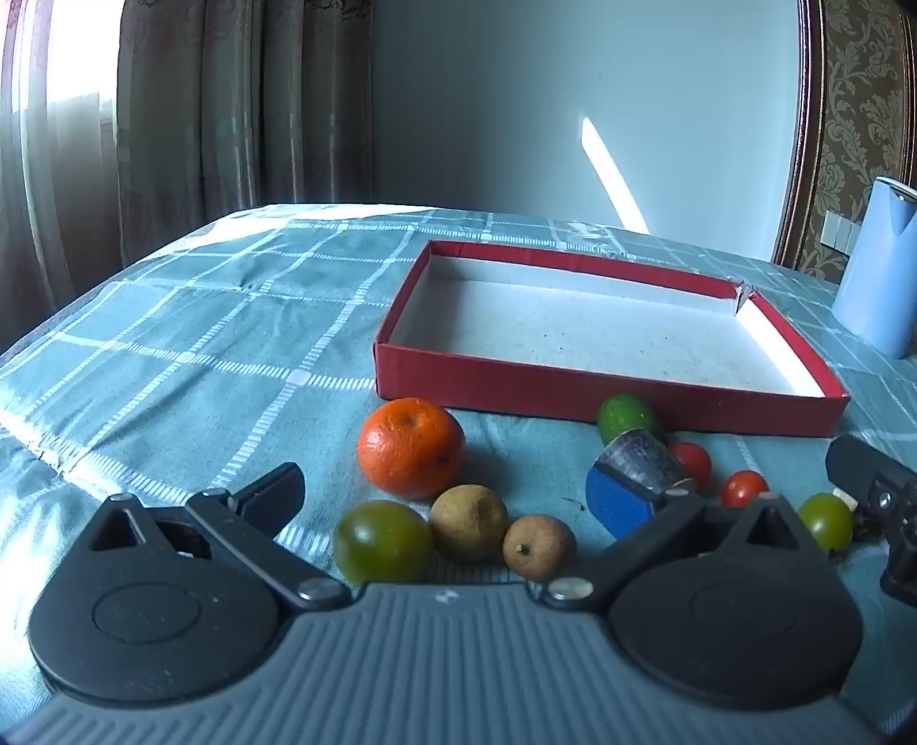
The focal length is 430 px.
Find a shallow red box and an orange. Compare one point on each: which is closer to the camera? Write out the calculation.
Shallow red box: at (504, 329), depth ~ 30.3 cm
Orange: at (412, 443), depth ~ 16.6 cm
Compare the depths: 16.6 < 30.3
Answer: orange
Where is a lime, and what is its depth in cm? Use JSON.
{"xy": [383, 541], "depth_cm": 12.5}
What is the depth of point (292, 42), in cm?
75.9
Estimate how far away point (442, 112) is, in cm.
111.1
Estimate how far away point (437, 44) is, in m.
1.004
